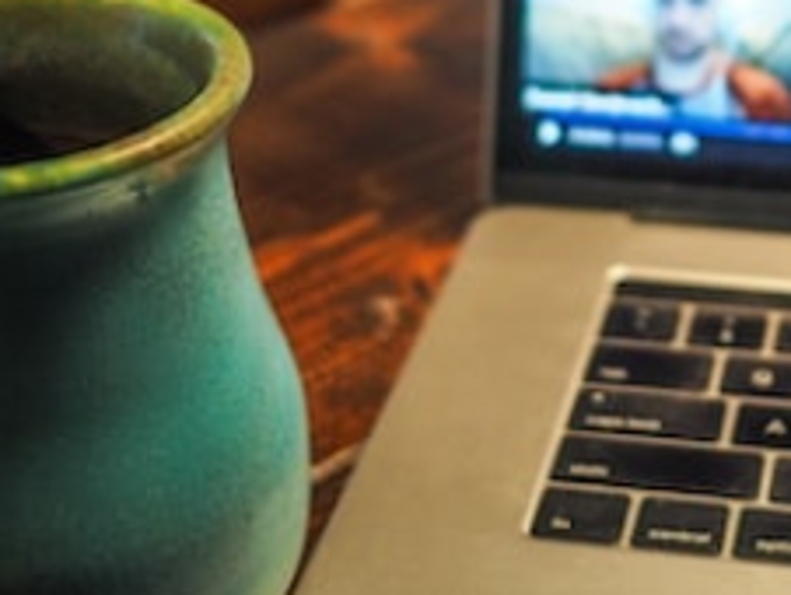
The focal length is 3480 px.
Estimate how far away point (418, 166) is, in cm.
80.0
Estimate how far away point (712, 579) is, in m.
0.61
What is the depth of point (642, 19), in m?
0.73
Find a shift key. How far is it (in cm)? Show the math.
Position in the image: (659, 467)
Edge pixels: (558, 460), (764, 474)
Apparent size = √((764 − 558)² + (474 − 460)²) = 206 px
Actual size ≈ 3.8 cm
Depth = focal length × actual size ÷ apparent size = 3480 × 3.8 ÷ 206 = 64.2 cm
